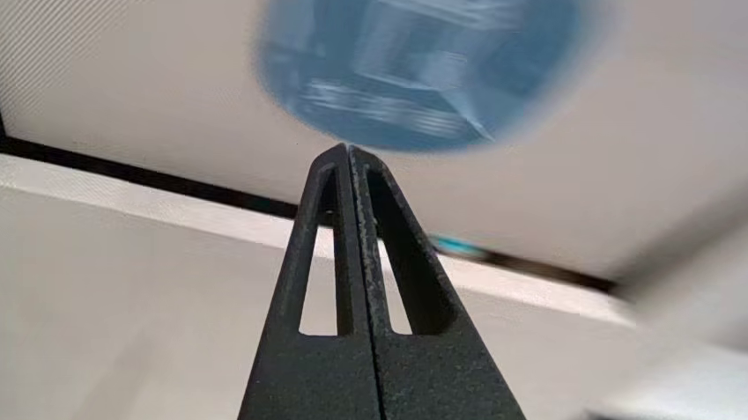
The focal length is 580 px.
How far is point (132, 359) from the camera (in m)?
0.32
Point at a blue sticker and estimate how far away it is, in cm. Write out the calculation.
Location: (421, 31)
Opposite edges: (268, 8), (572, 44)
Span in the image = sqrt((572 - 268)**2 + (44 - 8)**2) = 306 px
Physical span ~ 9.3 cm
Depth = focal length * physical span / span in the image = 580 * 9.3 / 306 = 17.6 cm
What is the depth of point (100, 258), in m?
0.24
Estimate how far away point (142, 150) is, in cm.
21.9
